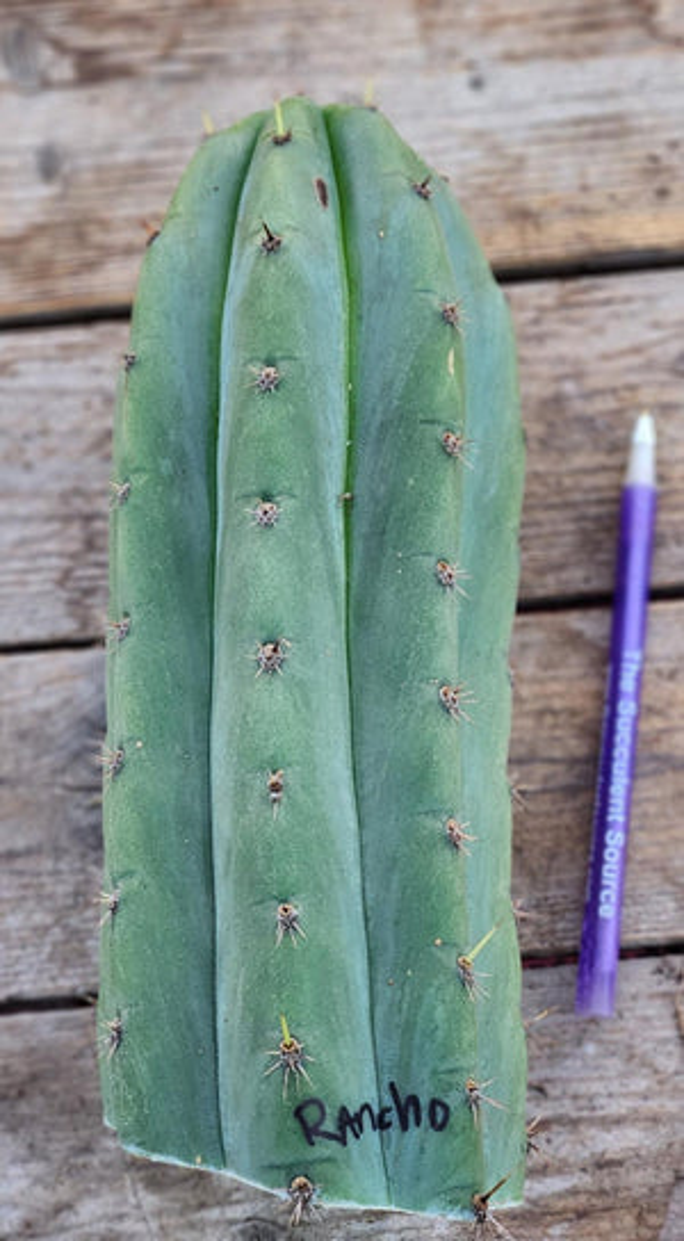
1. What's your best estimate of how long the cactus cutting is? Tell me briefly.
Looks like 23.0 cm.
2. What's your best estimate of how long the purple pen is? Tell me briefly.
Looks like 14.9 cm.
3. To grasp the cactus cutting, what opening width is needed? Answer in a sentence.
It measures about 8.2 cm.
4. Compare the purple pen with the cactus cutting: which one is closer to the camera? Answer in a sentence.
The closer one is the cactus cutting.
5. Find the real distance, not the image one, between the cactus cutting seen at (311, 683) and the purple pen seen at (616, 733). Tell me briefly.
About 11.1 cm apart.
